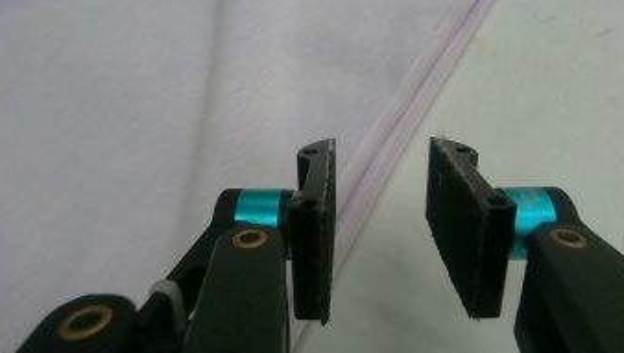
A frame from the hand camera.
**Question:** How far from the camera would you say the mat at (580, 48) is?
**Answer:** 16.0 centimeters

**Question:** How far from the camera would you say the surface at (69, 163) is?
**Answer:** 18.2 centimeters

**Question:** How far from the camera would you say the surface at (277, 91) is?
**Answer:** 18.0 centimeters

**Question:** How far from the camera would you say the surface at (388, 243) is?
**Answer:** 13.3 centimeters

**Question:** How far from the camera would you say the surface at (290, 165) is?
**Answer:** 15.7 centimeters

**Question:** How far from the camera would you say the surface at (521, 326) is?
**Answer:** 6.9 centimeters

